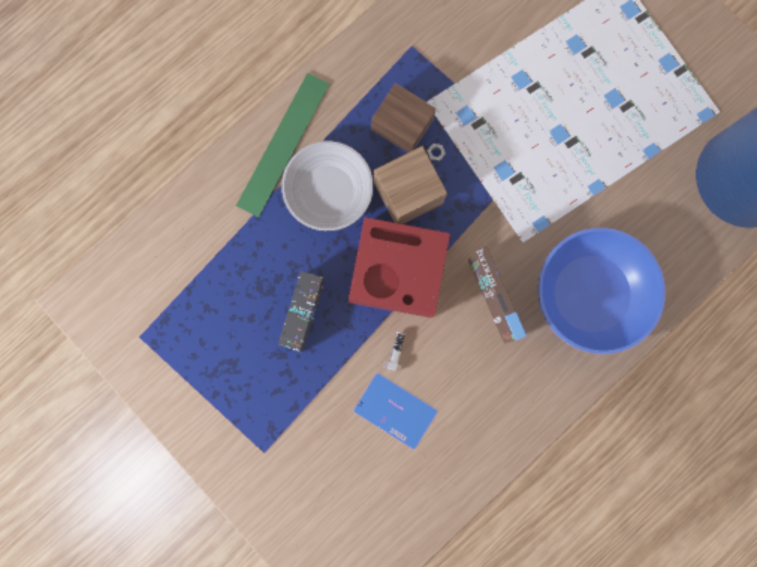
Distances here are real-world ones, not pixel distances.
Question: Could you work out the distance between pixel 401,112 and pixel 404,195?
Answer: 104 millimeters

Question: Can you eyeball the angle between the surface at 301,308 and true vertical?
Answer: 90°

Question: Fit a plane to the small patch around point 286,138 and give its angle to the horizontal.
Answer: 0°

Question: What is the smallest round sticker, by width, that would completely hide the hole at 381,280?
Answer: 41 millimeters

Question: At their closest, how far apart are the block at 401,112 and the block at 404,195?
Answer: 10 millimeters

